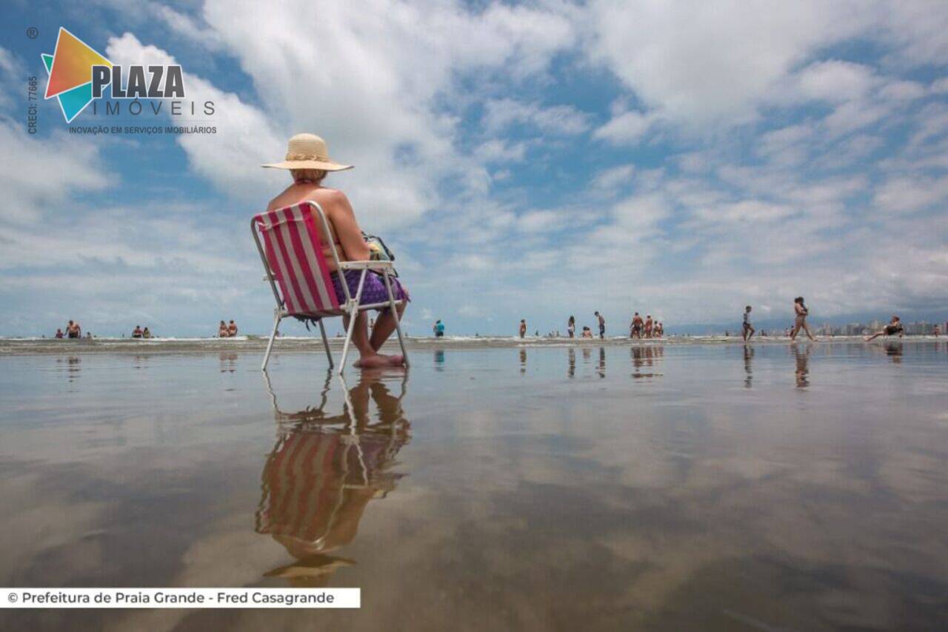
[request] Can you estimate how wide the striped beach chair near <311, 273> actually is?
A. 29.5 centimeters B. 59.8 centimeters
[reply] B. 59.8 centimeters
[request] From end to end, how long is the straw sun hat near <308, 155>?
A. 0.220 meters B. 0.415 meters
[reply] B. 0.415 meters
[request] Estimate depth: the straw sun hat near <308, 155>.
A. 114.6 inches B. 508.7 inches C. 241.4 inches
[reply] A. 114.6 inches
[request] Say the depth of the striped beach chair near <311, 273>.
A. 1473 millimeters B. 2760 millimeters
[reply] B. 2760 millimeters
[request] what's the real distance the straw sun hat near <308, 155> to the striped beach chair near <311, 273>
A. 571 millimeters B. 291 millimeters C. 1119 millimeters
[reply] A. 571 millimeters
